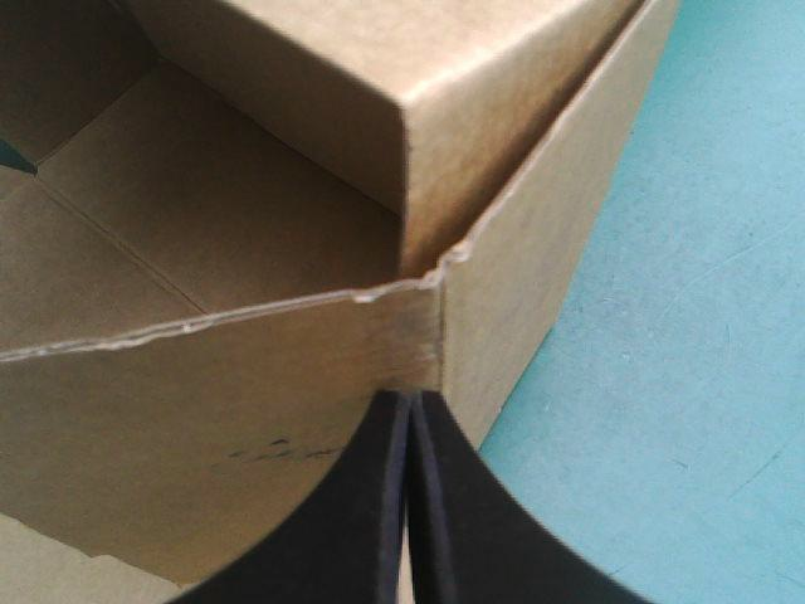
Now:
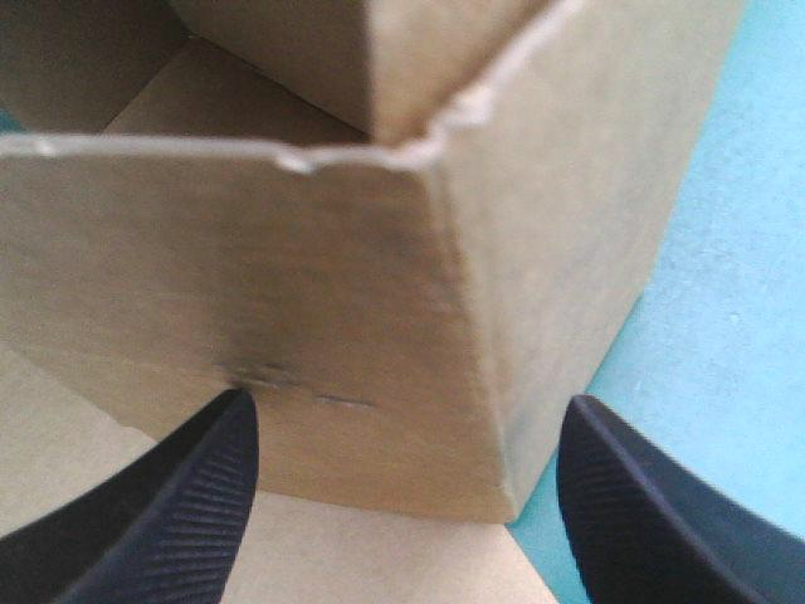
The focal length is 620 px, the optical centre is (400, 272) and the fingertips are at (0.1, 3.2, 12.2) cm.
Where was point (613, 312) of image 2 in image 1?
[527, 346]
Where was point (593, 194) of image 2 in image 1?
[519, 276]
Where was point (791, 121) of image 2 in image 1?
[682, 197]
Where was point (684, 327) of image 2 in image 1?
[587, 361]
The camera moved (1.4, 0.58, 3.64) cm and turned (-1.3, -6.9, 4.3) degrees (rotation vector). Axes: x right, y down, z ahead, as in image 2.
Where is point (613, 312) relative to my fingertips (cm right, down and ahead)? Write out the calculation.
Same point in image 1: (527, 346)
Lens distortion: small
Corrected for the turn = (527, 346) rotated by (1.3, 6.9, -4.3) degrees = (612, 321)
Disparity in y = 321 - 312 = 9 px, too small to triangulate
Depth by eye ≈ 18.9 cm
Right of the camera = (x - centre x) · depth / focal length = (613 - 400) · 18.9 / 620 = 6.5 cm
Down from the camera = (y - centre y) · depth / focal length = (312 - 272) · 18.9 / 620 = 1.2 cm
From the fingertips = (right, down, depth) - fingertips = (6.5, 1.2, 18.9) - (0.1, 3.2, 12.2) = (6.4, -2.0, 6.7) cm
Is that point where the fingertips would close? no
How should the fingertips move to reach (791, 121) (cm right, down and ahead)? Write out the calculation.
Same point in image 1: (682, 197)
Lens distortion: small
Corrected for the turn = (682, 197) rotated by (1.3, 6.9, -4.3) degrees = (771, 152)
Disparity in y = 152 - 121 = 31 px
Pixels from centre = 152 - 272 = -120 px
Depth = (focal length · move down - pixels from centre · move ahead) / disparity = (620 · 0.58 - (-120) · 3.64) / 31 = (359.6 - (-436.8)) / 31 = 796.4 / 31 = 25.7 cm
Right of the camera ≈ 16.0 cm
Down from the camera ≈ -6.2 cm
From the fingertips = (right, down, depth) - fingertips = (16.0, -6.2, 25.7) - (0.1, 3.2, 12.2) = (15.9, -9.4, 13.5) cm
Is that point where the fingertips would close? no
